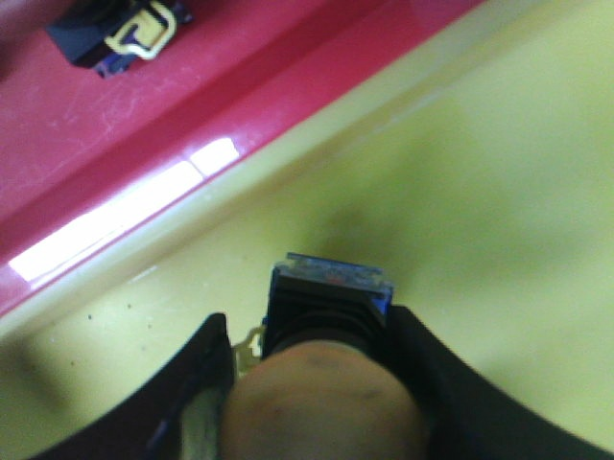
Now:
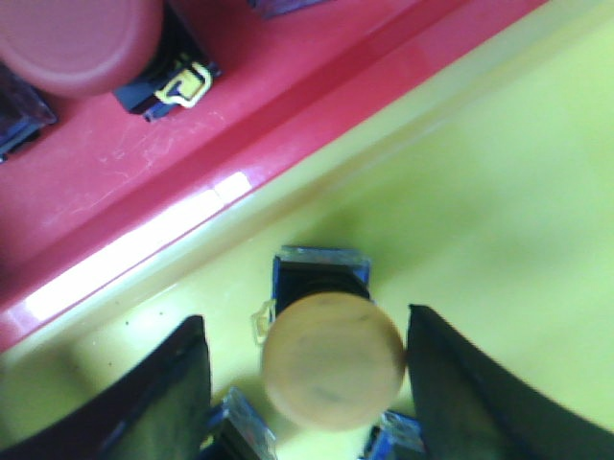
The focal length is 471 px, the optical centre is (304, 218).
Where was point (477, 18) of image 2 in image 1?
out of view
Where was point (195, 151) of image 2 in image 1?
[163, 115]
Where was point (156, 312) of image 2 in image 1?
[124, 305]
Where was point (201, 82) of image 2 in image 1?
[164, 27]
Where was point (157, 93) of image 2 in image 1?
[108, 40]
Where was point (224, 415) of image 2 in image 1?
hidden
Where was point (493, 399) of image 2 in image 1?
on the gripper
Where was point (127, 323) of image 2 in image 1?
[89, 317]
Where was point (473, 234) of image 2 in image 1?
[487, 212]
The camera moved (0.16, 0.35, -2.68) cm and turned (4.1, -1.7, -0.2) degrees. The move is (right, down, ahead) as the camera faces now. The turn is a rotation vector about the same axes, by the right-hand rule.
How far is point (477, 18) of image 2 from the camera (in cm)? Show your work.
In image 1: out of view, so can't triangulate
Depth ≈ 15.2 cm
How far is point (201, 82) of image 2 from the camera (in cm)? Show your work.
In image 1: (164, 27)
Lens distortion: small
With the camera's turn undone = (164, 27) rotated by (-4.1, 1.7, 0.2) degrees = (183, 66)
Shift in x = 183 − 201 = -18 px
Pixels from centre = 183 − 304 = -121 px
Depth = (focal length × move right − pixels from centre × move ahead) / shift = (471 × 0.16 − (-121) × (-2.68)) / (-18) = (75.36 − 324.28) / (-18) = -248.92 / (-18) = 13.8 cm
